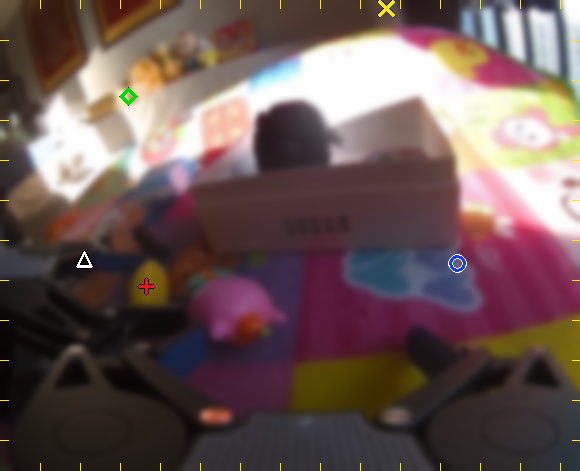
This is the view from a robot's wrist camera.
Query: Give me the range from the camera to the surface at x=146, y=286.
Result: 0.205 meters
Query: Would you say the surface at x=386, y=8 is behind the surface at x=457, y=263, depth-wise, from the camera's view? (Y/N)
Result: Y
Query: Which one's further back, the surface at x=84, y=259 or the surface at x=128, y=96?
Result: the surface at x=128, y=96
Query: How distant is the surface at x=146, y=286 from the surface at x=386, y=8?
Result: 1.265 meters
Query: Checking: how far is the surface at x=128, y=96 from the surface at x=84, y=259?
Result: 1.958 meters
